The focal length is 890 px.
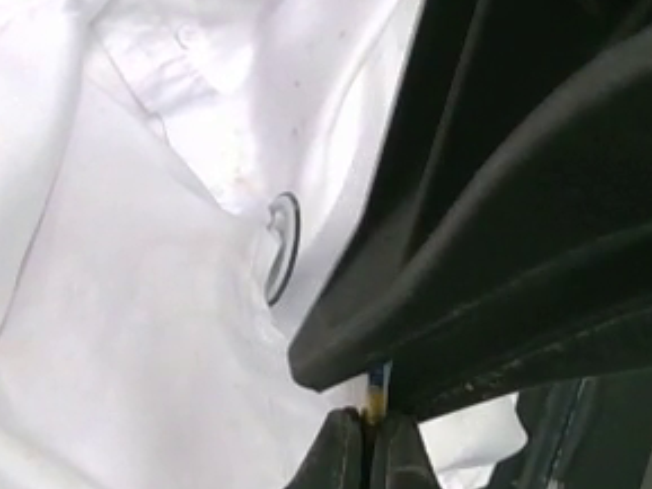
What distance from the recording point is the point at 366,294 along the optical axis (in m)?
0.132

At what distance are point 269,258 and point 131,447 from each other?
8.0 centimetres

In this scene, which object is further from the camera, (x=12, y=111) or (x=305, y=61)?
(x=305, y=61)

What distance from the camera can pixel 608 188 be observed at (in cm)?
8.4

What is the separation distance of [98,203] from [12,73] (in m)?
0.049

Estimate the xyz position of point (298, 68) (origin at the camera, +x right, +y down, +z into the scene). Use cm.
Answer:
(-1.0, -6.9, 36.1)

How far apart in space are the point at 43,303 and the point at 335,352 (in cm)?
19.4

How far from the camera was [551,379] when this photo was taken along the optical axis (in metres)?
0.124

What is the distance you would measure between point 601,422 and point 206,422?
0.288m

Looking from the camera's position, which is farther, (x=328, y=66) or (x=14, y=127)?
(x=328, y=66)

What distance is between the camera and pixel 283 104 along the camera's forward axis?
360 mm

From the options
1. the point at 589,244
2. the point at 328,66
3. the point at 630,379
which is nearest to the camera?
the point at 589,244

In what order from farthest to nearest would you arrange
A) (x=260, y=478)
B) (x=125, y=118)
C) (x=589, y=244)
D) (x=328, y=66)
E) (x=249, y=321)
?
(x=328, y=66) → (x=125, y=118) → (x=249, y=321) → (x=260, y=478) → (x=589, y=244)

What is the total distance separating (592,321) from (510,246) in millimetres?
17

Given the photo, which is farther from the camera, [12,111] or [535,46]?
[12,111]

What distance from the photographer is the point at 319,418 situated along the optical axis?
267mm

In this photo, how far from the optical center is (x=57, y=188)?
309 mm

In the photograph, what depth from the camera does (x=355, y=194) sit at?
1.114 feet

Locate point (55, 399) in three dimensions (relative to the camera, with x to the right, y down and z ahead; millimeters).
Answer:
(-85, 49, 283)

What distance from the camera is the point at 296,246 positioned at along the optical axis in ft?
1.007

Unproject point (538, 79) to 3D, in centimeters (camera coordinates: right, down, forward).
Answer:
(2.8, -2.2, 11.6)

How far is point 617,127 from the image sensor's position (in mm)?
75

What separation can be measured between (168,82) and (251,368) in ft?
0.509
